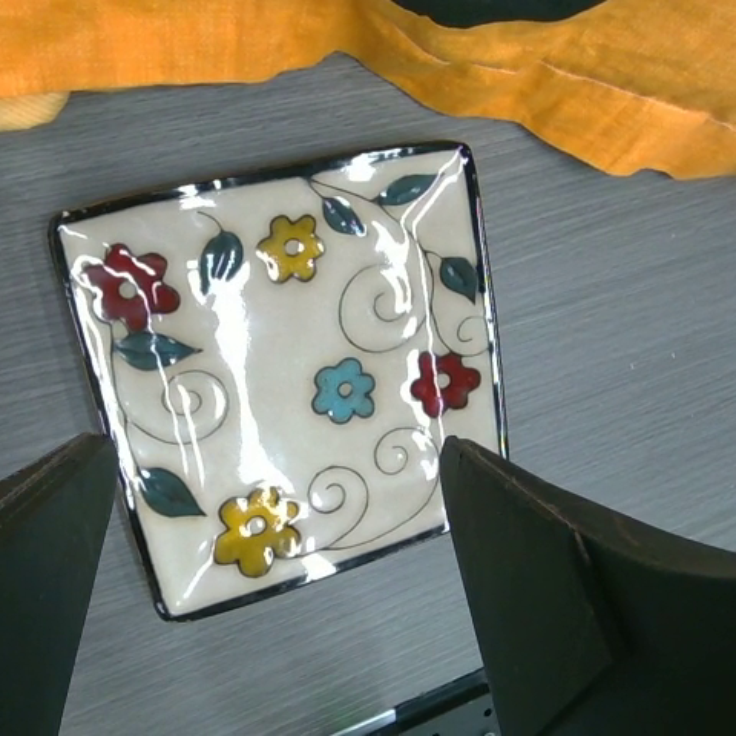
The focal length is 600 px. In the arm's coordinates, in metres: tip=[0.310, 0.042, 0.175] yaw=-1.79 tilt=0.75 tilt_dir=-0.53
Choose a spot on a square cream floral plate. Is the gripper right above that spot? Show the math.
Square cream floral plate: pixel (285, 325)
Going straight down, the gripper lands at: (195, 360)
Offset right in the picture ~ 0.046 m
Offset up in the picture ~ 0.014 m
Picture right, in the arm's axes = (cos(yaw), sin(yaw)) = (cos(-1.79), sin(-1.79)) = (-0.217, -0.976)
Picture up, in the arm's axes = (-sin(yaw), cos(yaw)) = (0.976, -0.217)
Move = offset right * picture right + offset up * picture up = 0.046 * (-0.217, -0.976) + 0.014 * (0.976, -0.217) = (0.004, -0.048) m
New position = tip + move = (0.310, 0.042) + (0.004, -0.048) = (0.314, -0.006) m
Length of the move = sqrt(0.004**2 + (-0.048)**2) = 0.048 m
Lined up (within 0.02 m)? 0.048 >= 0.02, so no
